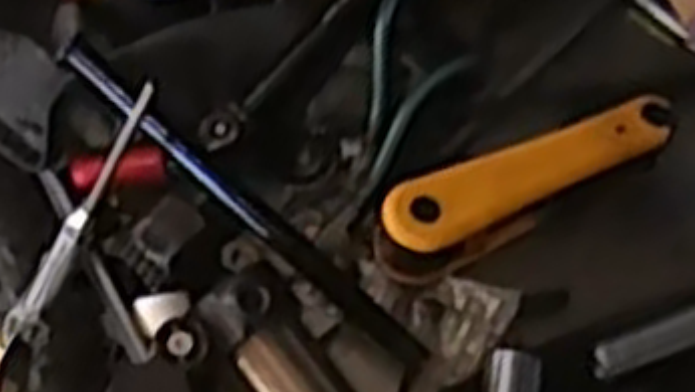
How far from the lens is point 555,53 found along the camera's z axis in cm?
63.2

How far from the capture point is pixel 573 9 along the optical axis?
65.0cm

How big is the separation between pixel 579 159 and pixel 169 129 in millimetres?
161

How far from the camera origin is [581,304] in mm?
592

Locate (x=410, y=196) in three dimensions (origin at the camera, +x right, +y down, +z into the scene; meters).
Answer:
(0.024, 0.000, 0.557)

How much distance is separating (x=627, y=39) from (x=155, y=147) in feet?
0.71

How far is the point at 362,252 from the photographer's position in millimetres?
580

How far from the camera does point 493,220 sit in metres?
0.56

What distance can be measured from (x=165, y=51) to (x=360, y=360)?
144 mm

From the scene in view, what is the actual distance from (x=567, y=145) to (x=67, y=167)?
0.20 meters

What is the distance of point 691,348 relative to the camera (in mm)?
582

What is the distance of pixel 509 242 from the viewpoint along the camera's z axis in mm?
592

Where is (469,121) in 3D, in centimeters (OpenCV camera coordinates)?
(5.1, -3.1, 61.9)

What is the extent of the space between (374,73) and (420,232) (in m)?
0.07

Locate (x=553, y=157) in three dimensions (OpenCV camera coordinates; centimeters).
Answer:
(8.0, -1.5, 57.7)

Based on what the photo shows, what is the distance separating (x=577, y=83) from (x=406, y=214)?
4.67 inches

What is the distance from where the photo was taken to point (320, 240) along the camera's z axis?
0.58 metres

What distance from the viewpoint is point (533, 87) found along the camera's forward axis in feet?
2.05
